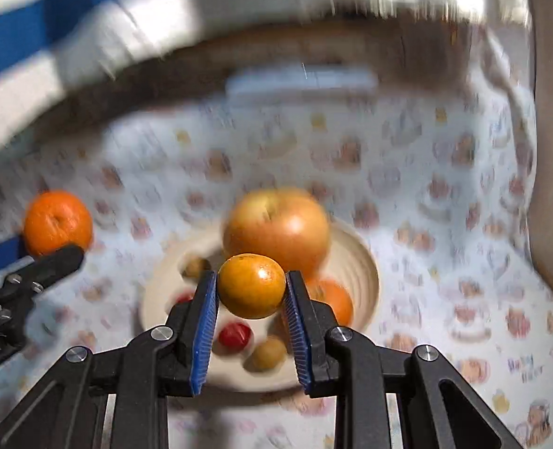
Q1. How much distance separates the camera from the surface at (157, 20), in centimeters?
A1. 16.7cm

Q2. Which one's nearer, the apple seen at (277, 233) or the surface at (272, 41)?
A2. the apple seen at (277, 233)

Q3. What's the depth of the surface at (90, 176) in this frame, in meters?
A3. 0.291m

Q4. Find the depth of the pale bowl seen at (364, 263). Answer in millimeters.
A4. 242mm

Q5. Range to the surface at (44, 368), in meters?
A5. 0.177m

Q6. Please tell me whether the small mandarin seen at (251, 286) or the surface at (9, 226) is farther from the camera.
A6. the surface at (9, 226)

